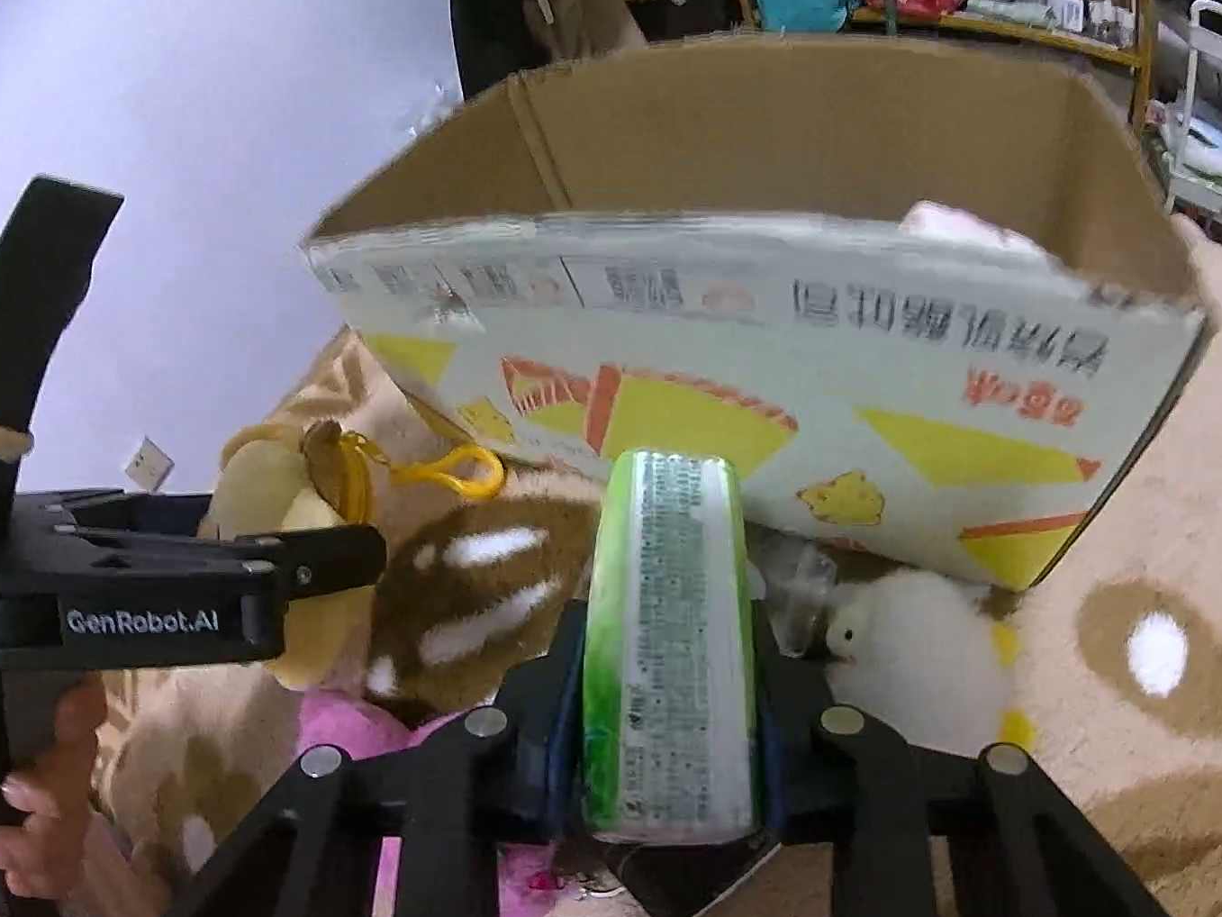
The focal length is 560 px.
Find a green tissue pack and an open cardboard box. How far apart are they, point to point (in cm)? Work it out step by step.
Green tissue pack: at (665, 643), depth ≈ 8.9 cm
Open cardboard box: at (755, 346), depth ≈ 10.7 cm
Difference in the image plane ≈ 5.6 cm
Depth difference = 10.7 − 8.9 = 1.8 cm
Straight-line distance = √(difference in the image plane² + depth difference²) = √(5.6² + 1.8²) = 5.9 cm
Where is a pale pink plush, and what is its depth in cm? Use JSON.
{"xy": [962, 223], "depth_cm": 14.5}
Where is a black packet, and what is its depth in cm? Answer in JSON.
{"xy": [683, 885], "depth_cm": 10.5}
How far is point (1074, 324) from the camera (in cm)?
6.8
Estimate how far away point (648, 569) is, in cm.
9.8
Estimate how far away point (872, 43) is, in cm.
14.4
